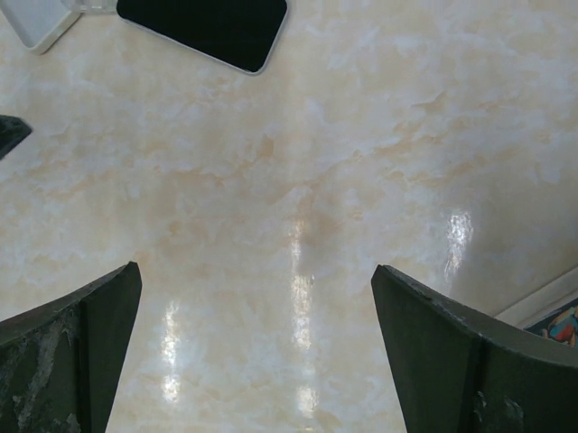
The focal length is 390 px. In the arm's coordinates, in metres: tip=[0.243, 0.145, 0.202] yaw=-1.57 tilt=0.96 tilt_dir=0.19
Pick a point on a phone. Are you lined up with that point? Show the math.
Phone: at (228, 29)
Where the gripper would land if lowered vertically: (319, 257)
Gap right in the picture ~ -0.077 m
Gap up in the picture ~ 0.201 m
Picture right, in the arm's axes = (cos(yaw), sin(yaw)) = (cos(-1.57), sin(-1.57)) = (0.001, -1.000)
Picture up, in the arm's axes = (-sin(yaw), cos(yaw)) = (1.000, 0.001)
Move = gap right * picture right + gap up * picture up = -0.077 * (0.001, -1.000) + 0.201 * (1.000, 0.001) = (0.201, 0.077) m
Target = tip + move = (0.243, 0.145) + (0.201, 0.077) = (0.444, 0.222) m
Length of the move = sqrt(0.201**2 + 0.077**2) = 0.215 m
Lined up (within 0.02 m)? 0.215 >= 0.02, so no
